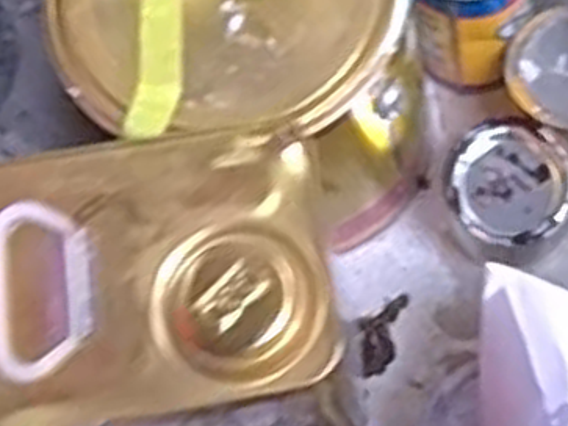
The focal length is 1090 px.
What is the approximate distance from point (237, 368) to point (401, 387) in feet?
0.852

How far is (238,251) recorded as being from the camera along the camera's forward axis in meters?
0.416

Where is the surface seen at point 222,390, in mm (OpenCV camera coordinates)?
(-20, 63, 405)

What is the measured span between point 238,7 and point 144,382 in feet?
0.592

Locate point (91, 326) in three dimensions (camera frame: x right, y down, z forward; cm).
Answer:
(-6.8, 4.0, 42.0)

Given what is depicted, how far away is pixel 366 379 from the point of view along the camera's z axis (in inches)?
25.58

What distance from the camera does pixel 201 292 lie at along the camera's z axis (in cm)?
41.3

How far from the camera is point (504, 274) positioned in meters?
0.517

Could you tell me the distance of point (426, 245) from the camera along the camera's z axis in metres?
0.664

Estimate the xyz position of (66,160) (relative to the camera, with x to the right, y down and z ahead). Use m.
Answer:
(-0.081, -0.021, 0.440)

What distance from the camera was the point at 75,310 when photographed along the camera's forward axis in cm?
42.3

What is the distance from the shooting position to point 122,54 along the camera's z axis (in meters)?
0.502

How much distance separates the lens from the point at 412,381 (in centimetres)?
64.7

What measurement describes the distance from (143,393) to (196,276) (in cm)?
4.5

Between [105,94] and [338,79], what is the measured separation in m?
0.104

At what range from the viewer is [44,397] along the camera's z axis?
0.410 metres
